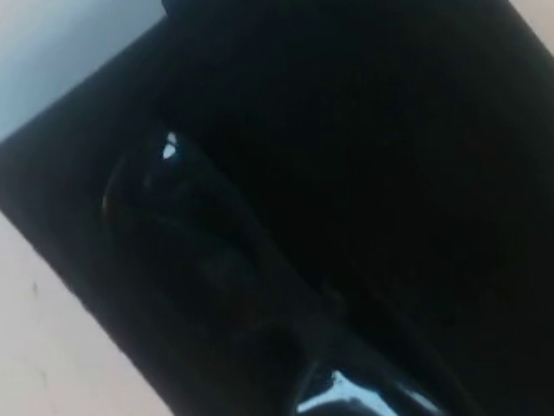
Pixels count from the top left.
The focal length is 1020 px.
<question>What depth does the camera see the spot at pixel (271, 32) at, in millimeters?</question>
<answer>264 millimeters or so.</answer>
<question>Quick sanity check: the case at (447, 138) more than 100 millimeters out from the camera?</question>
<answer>yes</answer>
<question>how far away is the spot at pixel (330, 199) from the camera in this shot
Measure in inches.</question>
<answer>10.3 inches.</answer>
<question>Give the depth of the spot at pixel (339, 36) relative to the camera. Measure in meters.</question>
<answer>That's 0.262 meters.</answer>
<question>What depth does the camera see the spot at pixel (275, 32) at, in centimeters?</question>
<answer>Its depth is about 26.4 centimeters.</answer>
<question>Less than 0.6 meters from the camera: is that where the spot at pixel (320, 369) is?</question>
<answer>yes</answer>
